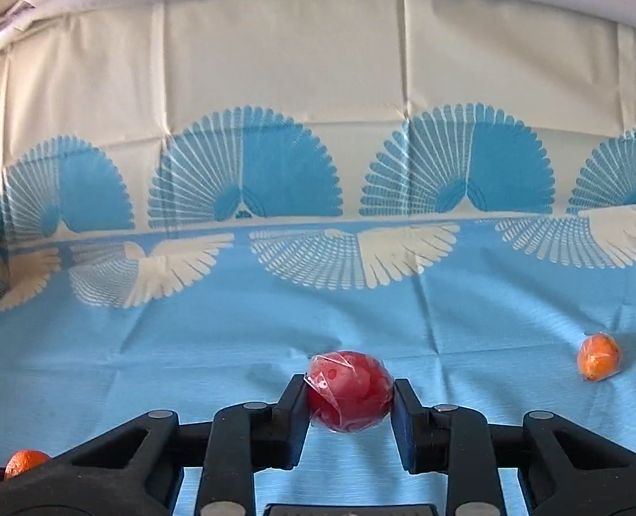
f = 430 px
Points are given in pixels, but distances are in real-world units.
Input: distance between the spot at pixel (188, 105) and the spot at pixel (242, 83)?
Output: about 3.2 inches
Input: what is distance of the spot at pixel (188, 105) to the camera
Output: about 21.6 inches
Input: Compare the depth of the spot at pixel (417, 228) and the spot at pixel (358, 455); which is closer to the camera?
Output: the spot at pixel (358, 455)
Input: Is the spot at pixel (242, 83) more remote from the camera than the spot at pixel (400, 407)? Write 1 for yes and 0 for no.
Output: 1
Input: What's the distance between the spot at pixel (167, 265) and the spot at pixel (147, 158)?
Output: about 6.2 inches
